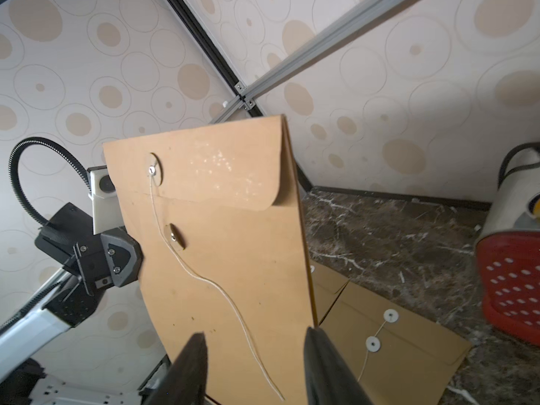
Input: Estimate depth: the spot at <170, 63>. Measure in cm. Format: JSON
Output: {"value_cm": 75.9}
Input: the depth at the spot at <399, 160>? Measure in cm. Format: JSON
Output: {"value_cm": 64.0}
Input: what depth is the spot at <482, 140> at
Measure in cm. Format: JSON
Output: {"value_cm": 47.6}
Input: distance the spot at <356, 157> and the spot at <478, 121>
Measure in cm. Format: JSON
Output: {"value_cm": 30.8}
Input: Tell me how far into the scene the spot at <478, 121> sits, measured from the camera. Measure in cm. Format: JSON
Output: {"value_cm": 45.7}
